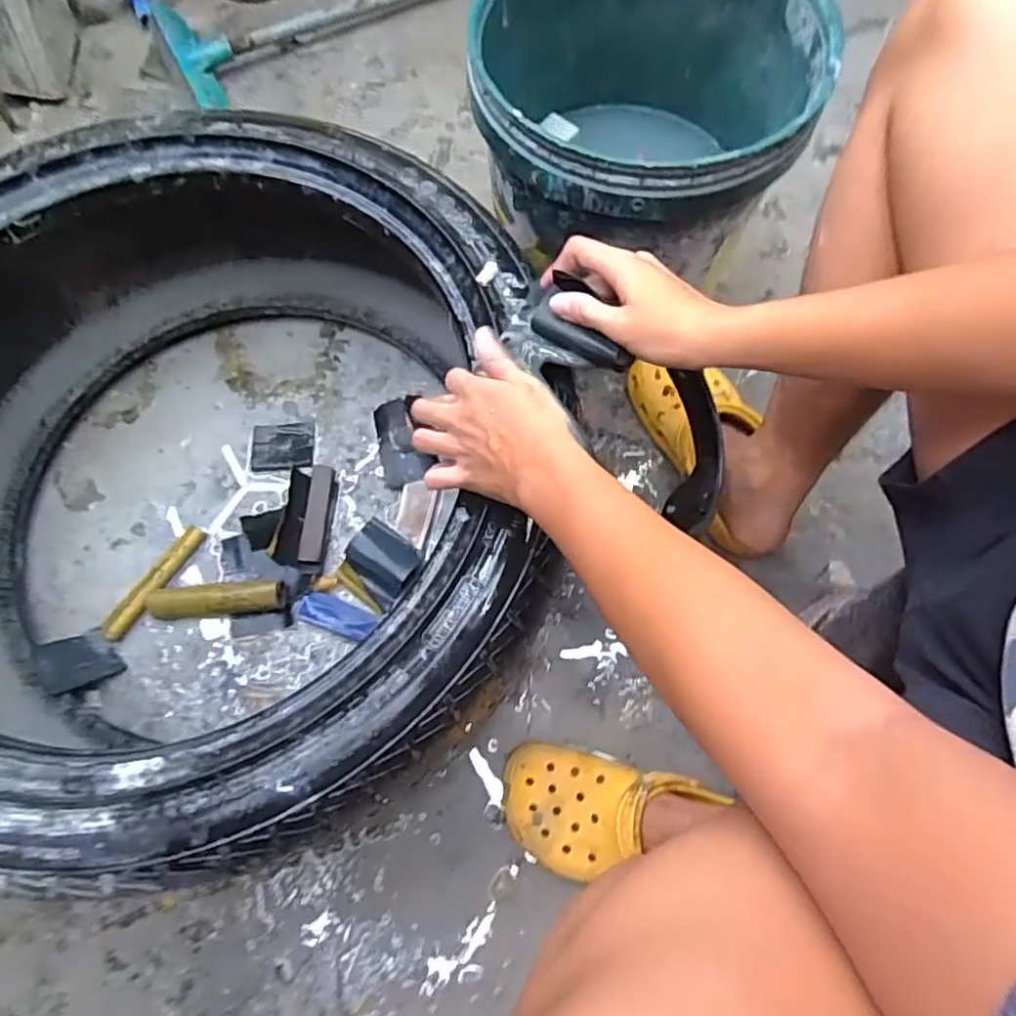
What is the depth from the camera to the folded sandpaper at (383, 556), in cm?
69.3
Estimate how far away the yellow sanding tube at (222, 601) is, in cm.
68.9
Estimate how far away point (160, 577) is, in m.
0.692
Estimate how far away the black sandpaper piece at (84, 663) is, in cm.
66.2
